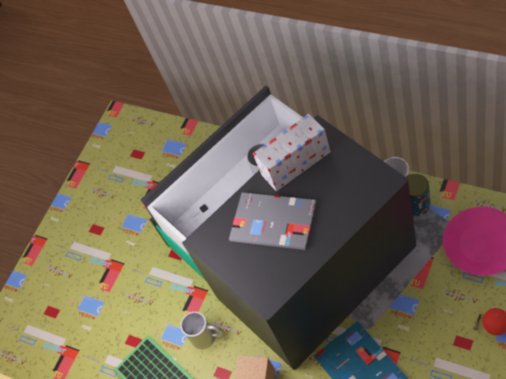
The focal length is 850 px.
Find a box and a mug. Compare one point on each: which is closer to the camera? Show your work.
Box: at (292, 151), depth ≈ 197.3 cm
Mug: at (199, 330), depth ≈ 228.0 cm
Compare the depths: 197.3 < 228.0
Closer: box
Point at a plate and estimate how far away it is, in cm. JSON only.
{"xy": [477, 241], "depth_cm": 223.3}
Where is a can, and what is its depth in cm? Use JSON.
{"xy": [419, 193], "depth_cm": 222.2}
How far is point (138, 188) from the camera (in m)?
2.569
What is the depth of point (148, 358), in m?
2.257
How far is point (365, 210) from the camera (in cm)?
196.7
